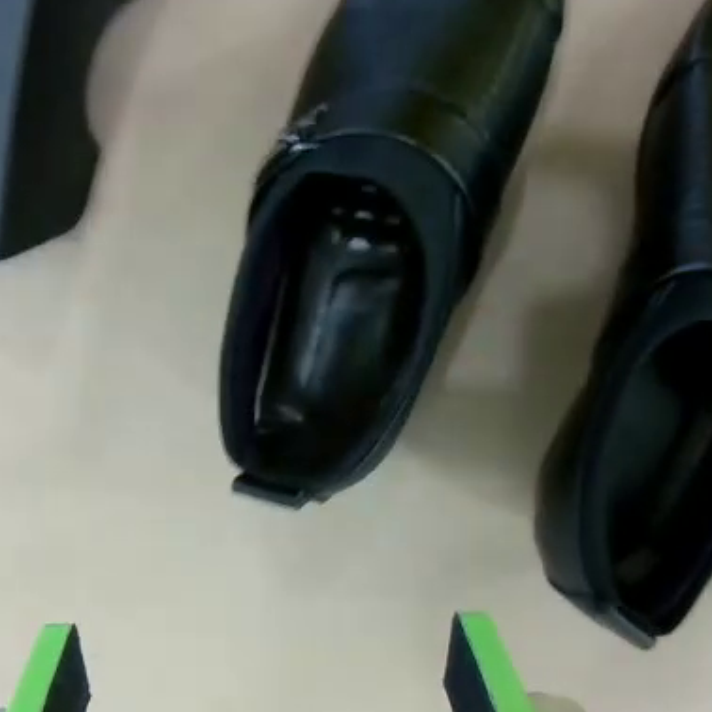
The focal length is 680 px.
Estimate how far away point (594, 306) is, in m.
0.256
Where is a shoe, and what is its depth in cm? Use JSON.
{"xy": [392, 49], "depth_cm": 19.1}
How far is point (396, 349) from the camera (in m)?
0.225
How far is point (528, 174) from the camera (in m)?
0.250
